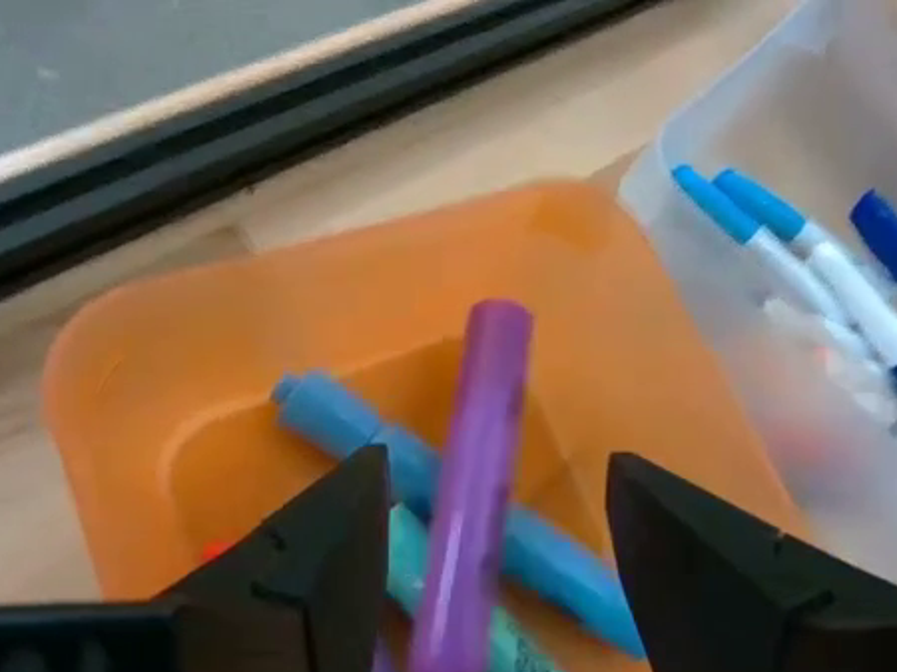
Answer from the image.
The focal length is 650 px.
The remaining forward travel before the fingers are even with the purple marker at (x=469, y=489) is 3.7 centimeters.
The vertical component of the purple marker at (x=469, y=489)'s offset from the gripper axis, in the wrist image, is 2.4 centimeters down.
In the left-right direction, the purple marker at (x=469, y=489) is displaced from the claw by 0.5 centimeters left.
